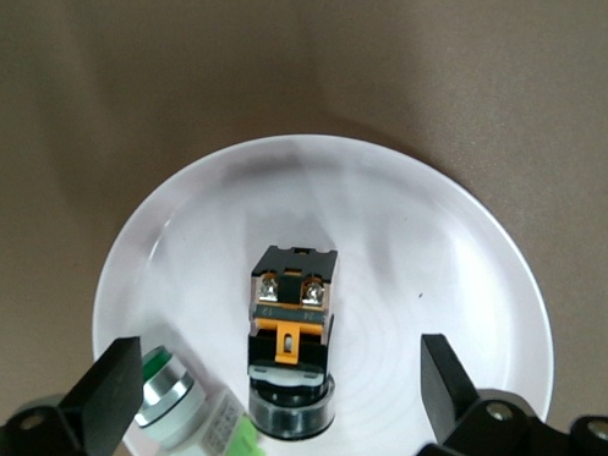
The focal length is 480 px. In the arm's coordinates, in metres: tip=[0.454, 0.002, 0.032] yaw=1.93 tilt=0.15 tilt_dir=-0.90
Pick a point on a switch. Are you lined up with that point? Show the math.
Switch: pixel (292, 323)
Where the gripper would land: (283, 337)
Error right in the image ≈ 0.003 m
Error up in the image ≈ 0.006 m
Image right, in the arm's axes = (cos(yaw), sin(yaw)) = (cos(1.93), sin(1.93)) = (-0.352, 0.936)
Image up, in the arm's axes = (-sin(yaw), cos(yaw)) = (-0.936, -0.352)
Move = error right · image right + error up · image up = 0.003 · (-0.352, 0.936) + 0.006 · (-0.936, -0.352) = (-0.007, 0.001) m
Goal = tip + move = (0.454, 0.002) + (-0.007, 0.001) = (0.447, 0.003) m
Length of the move = √((-0.007)² + 0.001²) = 0.007 m
Lined up (within 0.02 m)? 0.007 < 0.02, so yes
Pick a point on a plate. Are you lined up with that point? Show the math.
Plate: pixel (455, 243)
Where the gripper would land: (283, 337)
Error right in the image ≈ 0.063 m
Error up in the image ≈ 0.028 m
Image right, in the arm's axes = (cos(yaw), sin(yaw)) = (cos(1.93), sin(1.93)) = (-0.352, 0.936)
Image up, in the arm's axes = (-sin(yaw), cos(yaw)) = (-0.936, -0.352)
Move = error right · image right + error up · image up = 0.063 · (-0.352, 0.936) + 0.028 · (-0.936, -0.352) = (-0.048, 0.049) m
Goal = tip + move = (0.454, 0.002) + (-0.048, 0.049) = (0.406, 0.051) m
Length of the move = √((-0.048)² + 0.049²) = 0.069 m
Lined up (within 0.02 m)? 0.069 ≥ 0.02, so no
